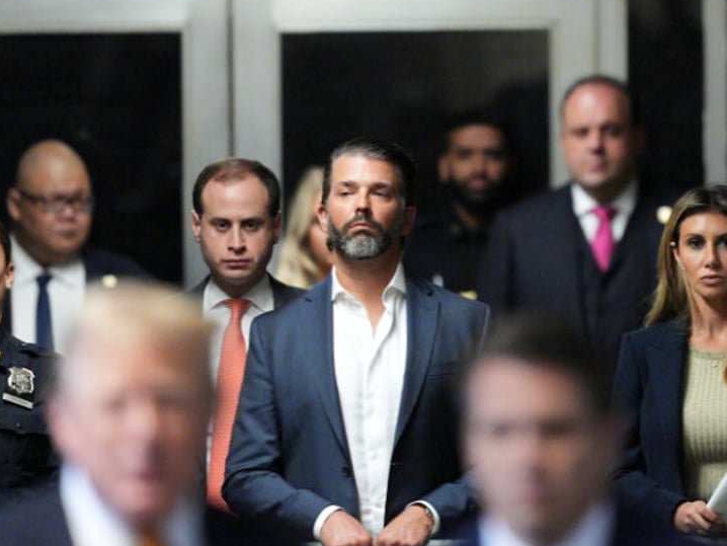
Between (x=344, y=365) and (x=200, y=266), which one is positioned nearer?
(x=344, y=365)

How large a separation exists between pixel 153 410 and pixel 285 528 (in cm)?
443

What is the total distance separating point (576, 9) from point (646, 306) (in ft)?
9.58

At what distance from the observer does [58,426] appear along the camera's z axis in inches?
232

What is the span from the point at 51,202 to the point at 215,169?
7.80 feet

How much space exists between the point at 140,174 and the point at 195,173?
23 centimetres

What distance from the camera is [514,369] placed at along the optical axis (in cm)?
583

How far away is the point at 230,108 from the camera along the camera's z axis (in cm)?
1600

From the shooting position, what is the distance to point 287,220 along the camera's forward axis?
15.3 metres

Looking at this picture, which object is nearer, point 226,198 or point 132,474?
point 132,474

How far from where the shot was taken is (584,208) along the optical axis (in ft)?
45.6

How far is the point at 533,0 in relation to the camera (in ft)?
52.4

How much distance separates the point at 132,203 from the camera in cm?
1568

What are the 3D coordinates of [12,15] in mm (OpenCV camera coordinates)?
(-1385, -1015, 15831)

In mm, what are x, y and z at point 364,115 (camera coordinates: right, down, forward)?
(2, -622, 15899)

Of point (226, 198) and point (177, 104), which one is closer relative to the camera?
point (226, 198)

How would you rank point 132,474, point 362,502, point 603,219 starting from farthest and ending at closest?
point 603,219 > point 362,502 > point 132,474

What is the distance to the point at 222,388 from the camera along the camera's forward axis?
11303mm

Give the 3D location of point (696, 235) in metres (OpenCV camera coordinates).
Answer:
(0.96, -0.11, 11.53)

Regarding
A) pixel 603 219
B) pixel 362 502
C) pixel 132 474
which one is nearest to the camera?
pixel 132 474

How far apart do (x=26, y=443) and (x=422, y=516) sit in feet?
4.86

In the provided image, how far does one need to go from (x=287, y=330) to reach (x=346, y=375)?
8.8 inches

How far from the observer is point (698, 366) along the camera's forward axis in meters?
11.2
